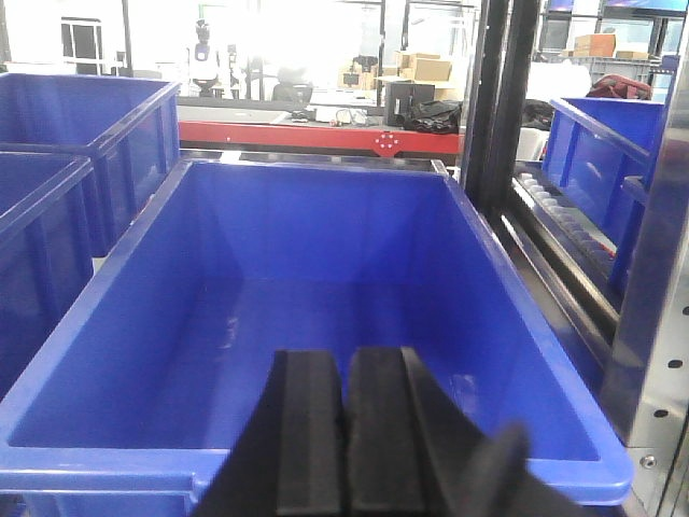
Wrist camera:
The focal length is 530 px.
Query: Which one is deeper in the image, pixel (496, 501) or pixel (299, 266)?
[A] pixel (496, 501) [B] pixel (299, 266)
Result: B
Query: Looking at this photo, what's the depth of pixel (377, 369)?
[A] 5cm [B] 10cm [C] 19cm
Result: B
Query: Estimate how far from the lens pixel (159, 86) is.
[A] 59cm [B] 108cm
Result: B
